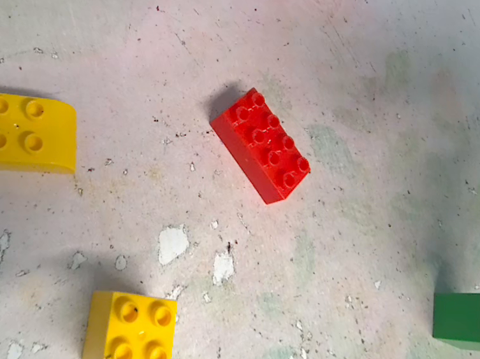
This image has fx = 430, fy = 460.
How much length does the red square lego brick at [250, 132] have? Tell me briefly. Around 6.2 cm, longest side.
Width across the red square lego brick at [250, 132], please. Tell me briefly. Maybe 3.5 cm.
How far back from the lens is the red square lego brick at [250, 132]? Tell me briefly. It's roughly 26.5 cm from the lens.
